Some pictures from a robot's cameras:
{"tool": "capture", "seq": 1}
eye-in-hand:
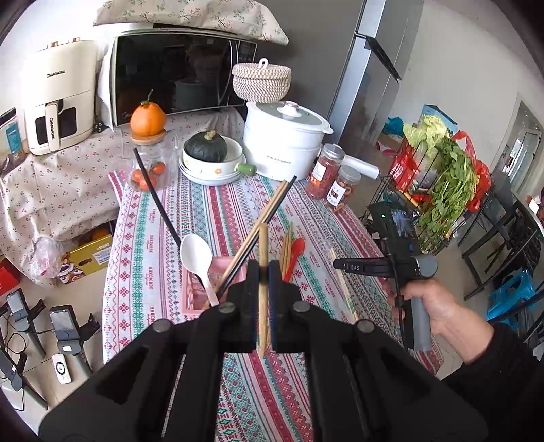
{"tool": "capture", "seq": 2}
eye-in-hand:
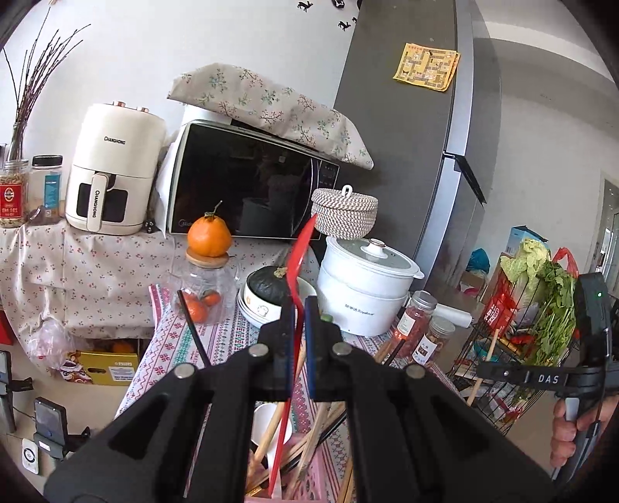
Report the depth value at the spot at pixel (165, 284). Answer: 0.502 m, roughly.
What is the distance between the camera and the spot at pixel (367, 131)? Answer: Looks like 0.793 m.
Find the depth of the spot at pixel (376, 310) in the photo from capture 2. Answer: Maybe 0.458 m.
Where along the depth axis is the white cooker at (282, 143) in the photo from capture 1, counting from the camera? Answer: The camera is 0.475 m from the white cooker at (282, 143) in the photo from capture 1.
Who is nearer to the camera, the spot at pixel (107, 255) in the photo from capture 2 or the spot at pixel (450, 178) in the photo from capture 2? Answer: The spot at pixel (107, 255) in the photo from capture 2 is the nearer one.
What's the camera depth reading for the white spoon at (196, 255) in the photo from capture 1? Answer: Roughly 0.221 m.
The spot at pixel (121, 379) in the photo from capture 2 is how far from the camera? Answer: Somewhere near 0.414 m.
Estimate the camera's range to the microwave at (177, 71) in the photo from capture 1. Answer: 0.425 m.
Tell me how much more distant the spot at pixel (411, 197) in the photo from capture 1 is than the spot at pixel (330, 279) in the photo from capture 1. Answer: Roughly 0.115 m.
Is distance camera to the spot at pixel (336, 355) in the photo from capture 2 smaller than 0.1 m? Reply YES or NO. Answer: YES
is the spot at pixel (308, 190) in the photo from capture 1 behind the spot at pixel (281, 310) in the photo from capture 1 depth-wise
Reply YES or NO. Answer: YES
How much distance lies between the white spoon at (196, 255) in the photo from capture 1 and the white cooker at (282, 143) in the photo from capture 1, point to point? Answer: Close to 0.354 m.
